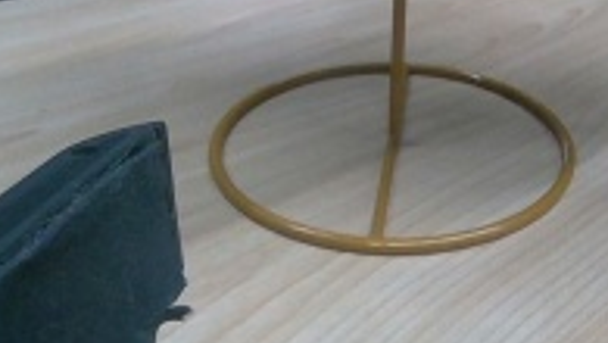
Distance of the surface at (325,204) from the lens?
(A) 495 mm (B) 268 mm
(B) 268 mm
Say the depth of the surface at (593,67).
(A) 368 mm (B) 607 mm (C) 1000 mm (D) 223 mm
(A) 368 mm
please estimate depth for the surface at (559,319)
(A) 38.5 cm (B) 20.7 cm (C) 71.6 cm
(B) 20.7 cm
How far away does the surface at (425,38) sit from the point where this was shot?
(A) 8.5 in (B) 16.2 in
(B) 16.2 in
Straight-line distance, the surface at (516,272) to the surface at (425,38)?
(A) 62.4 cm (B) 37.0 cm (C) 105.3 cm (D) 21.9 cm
(D) 21.9 cm
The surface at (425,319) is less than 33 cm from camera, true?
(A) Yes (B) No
(A) Yes
